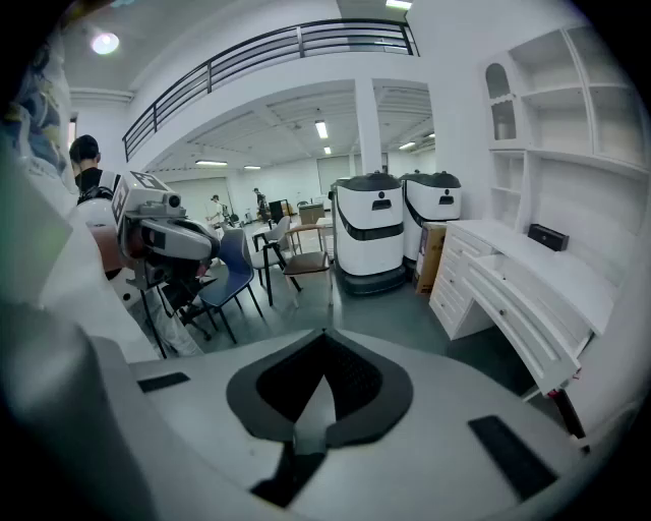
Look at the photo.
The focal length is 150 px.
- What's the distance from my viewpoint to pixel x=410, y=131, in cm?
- 312.5 centimeters
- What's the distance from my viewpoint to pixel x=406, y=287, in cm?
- 141.6 centimeters
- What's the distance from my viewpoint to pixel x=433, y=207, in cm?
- 112.4 centimeters
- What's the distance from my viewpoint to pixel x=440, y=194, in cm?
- 107.0 centimeters
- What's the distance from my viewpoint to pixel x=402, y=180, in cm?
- 132.7 centimeters
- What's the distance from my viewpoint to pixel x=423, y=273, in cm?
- 118.3 centimeters
